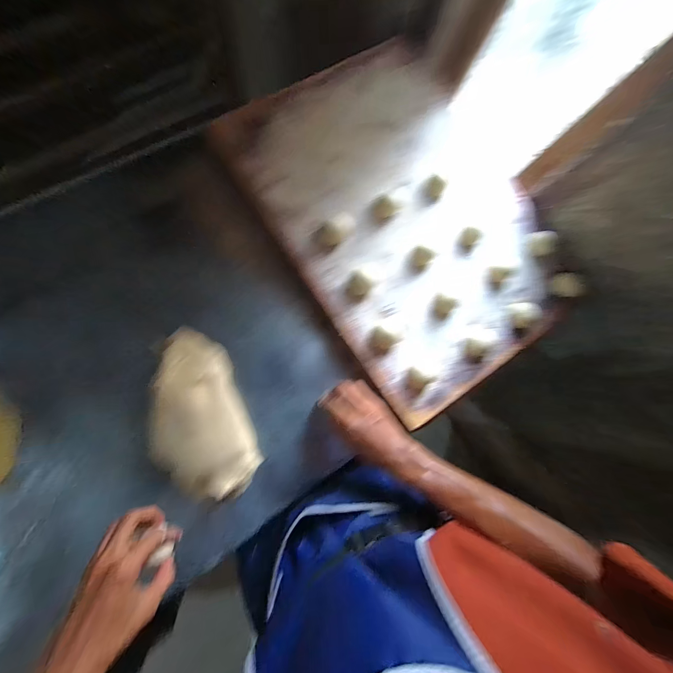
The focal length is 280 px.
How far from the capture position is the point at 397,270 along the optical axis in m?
0.486

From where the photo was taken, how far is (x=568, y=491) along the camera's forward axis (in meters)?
0.841

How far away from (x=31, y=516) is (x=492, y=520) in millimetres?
614

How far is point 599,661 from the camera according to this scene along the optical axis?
0.591ft

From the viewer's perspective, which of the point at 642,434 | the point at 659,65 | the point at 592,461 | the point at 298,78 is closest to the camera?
the point at 659,65

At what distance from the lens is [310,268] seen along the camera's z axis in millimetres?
466

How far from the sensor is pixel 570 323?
704mm

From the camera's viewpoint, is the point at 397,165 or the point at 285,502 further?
the point at 397,165

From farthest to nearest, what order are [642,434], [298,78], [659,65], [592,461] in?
[592,461], [642,434], [298,78], [659,65]

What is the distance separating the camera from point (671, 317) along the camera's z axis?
462 millimetres

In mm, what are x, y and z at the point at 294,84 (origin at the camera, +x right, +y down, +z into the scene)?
(-78, -469, 528)

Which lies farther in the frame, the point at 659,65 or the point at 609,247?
the point at 609,247

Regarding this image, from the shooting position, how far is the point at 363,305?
46.2 cm

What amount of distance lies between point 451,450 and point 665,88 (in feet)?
3.567

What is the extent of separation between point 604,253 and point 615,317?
131 millimetres

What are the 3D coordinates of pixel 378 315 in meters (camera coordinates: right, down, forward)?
(0.069, -0.034, 0.466)

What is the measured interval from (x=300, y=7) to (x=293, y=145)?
0.660 ft

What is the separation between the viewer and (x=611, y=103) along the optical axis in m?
0.439

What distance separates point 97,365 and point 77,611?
301mm

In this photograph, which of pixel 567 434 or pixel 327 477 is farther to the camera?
pixel 567 434

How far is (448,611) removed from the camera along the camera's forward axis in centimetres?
21.3

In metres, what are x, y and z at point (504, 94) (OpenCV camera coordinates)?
(0.328, -0.472, 0.552)

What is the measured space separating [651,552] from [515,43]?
1.138 meters
